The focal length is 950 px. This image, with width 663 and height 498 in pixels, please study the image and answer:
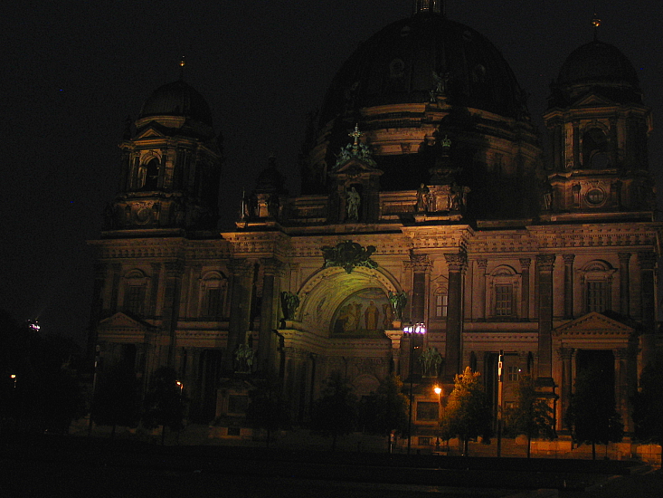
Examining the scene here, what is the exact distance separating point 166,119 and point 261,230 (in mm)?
14911

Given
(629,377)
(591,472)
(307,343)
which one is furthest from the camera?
(307,343)

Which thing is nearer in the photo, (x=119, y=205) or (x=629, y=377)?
(x=629, y=377)

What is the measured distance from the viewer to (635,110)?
62.9 metres

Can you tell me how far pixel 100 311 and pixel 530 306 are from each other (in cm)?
3325

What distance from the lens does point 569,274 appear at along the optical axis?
61.8m

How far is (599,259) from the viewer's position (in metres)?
61.3

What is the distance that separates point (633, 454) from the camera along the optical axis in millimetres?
56019

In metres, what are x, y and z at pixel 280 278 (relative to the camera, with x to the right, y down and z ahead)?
(-3.69, 2.14, 69.72)

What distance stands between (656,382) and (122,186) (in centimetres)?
4462

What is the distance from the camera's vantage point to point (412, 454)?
5437 centimetres

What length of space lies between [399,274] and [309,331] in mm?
8008

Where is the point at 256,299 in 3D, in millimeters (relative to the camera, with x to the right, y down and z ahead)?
(-5332, 3567, 67987)

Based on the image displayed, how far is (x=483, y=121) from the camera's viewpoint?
77.4m

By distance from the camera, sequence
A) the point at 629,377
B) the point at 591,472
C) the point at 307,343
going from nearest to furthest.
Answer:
the point at 591,472
the point at 629,377
the point at 307,343

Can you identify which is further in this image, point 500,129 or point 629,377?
point 500,129

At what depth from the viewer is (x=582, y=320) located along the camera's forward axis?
5982 centimetres

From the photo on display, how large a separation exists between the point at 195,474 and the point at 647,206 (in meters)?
39.4

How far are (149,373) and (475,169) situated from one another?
29755mm

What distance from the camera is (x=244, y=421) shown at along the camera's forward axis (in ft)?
212

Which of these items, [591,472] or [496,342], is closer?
[591,472]

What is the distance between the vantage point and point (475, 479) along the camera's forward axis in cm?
3285

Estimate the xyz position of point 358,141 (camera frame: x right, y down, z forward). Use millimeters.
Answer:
(2037, -8036, 71125)
